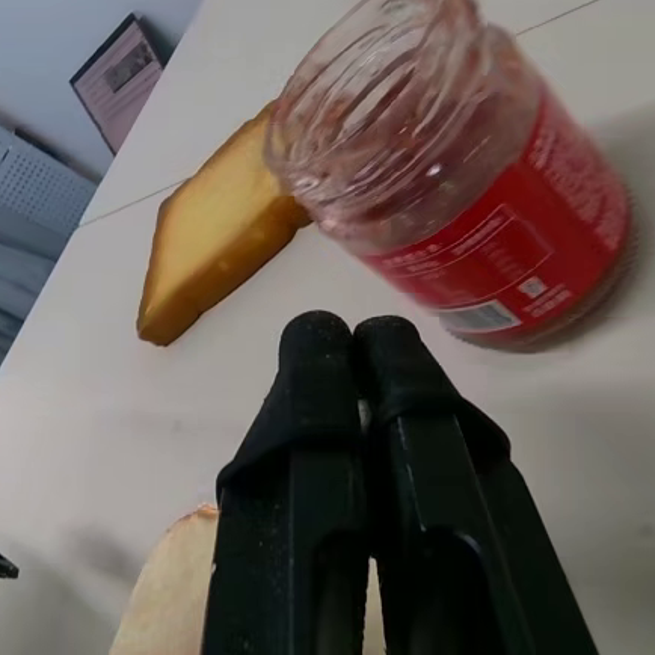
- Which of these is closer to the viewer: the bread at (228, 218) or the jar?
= jar
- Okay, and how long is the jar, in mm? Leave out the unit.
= 91
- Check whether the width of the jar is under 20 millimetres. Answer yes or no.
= No.
